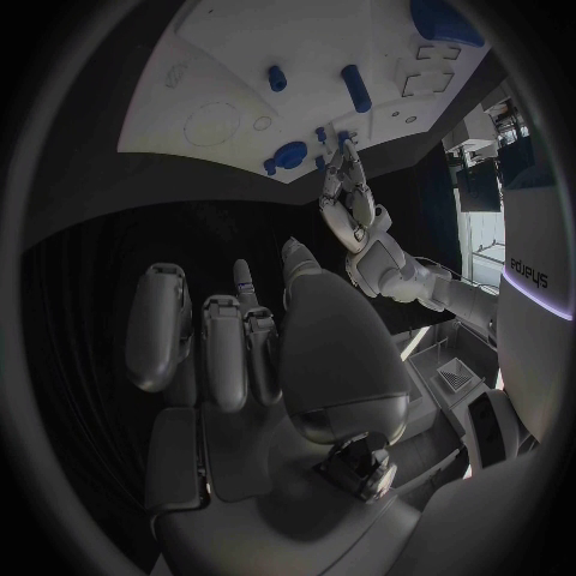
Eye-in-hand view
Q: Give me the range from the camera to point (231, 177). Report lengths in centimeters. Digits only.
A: 26.8
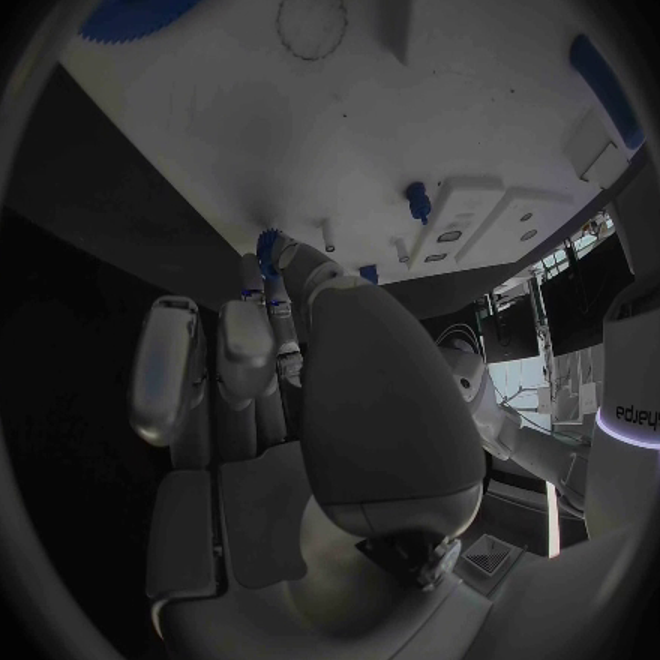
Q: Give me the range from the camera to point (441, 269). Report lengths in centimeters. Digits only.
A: 24.6
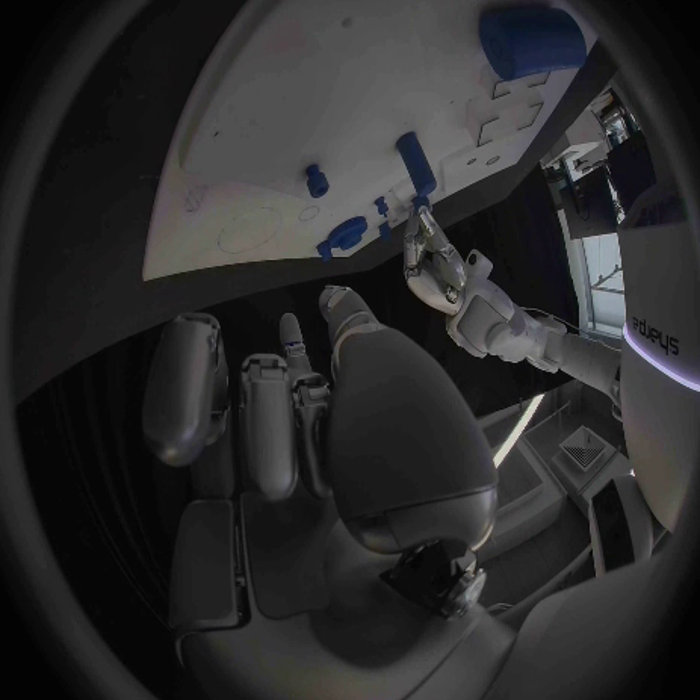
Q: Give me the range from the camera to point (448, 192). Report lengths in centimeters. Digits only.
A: 28.5
